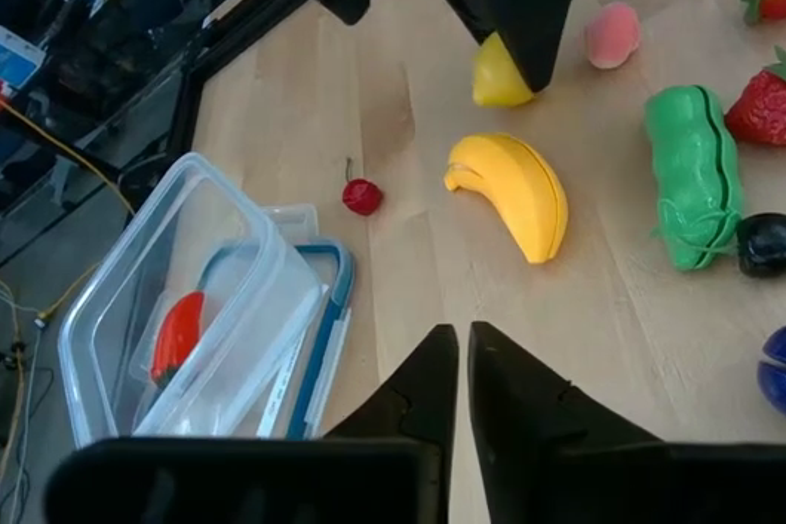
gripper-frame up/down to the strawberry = up 0.048 m
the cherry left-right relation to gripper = left
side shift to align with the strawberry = right 0.133 m
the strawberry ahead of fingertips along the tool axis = 0.103 m
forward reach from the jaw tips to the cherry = 0.222 m
